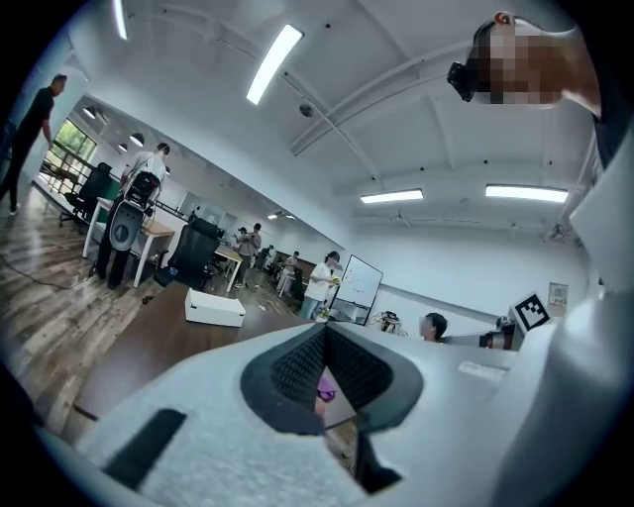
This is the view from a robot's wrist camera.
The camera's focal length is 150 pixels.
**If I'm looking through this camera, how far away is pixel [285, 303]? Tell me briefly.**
The camera is 12.7 ft from pixel [285, 303].

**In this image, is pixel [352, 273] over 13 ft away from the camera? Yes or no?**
no

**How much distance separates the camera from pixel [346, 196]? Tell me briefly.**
The camera is 12.0 ft from pixel [346, 196].

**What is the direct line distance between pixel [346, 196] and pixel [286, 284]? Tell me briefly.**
About 10.7 ft.

